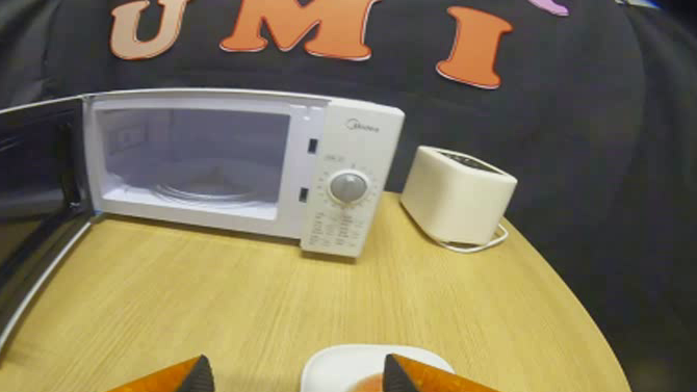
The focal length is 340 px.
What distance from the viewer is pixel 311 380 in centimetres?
24.6

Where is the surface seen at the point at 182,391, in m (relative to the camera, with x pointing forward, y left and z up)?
(0.093, 0.059, -0.080)

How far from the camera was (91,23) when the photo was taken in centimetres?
71.9

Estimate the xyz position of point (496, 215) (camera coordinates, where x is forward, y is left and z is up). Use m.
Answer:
(0.507, -0.237, -0.028)

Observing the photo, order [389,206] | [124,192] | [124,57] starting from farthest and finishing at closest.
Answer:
[124,57]
[389,206]
[124,192]

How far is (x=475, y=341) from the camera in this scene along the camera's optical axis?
32.9cm

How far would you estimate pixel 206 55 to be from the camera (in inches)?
30.81

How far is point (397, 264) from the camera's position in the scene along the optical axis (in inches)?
17.71

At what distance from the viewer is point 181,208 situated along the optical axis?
1.430 ft

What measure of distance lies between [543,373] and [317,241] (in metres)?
0.331

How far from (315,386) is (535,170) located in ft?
2.789

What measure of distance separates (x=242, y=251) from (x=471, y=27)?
2.601ft

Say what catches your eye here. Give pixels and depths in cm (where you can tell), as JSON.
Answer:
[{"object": "desk", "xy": [207, 294], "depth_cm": 32.6}, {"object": "microwave", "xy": [249, 166]}, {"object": "toaster", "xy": [457, 197], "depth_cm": 49.7}]

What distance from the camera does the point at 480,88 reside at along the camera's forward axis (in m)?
0.777

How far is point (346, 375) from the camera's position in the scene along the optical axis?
0.840 feet

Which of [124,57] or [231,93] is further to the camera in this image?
[124,57]

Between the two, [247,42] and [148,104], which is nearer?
[148,104]

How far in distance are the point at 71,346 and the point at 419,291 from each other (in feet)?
1.317
